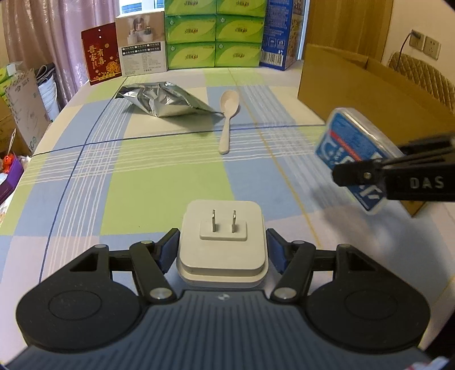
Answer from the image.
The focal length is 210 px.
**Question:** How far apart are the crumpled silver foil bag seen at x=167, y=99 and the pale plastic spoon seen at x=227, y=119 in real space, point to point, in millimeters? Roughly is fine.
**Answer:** 103 mm

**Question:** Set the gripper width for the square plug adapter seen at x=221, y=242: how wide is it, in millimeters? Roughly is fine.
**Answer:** 55 mm

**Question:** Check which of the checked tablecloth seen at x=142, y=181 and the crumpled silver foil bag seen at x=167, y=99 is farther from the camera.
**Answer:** the crumpled silver foil bag

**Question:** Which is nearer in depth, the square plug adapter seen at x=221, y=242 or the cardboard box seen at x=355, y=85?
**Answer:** the square plug adapter

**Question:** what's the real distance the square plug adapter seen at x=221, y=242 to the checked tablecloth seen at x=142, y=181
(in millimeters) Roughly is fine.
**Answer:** 157 mm

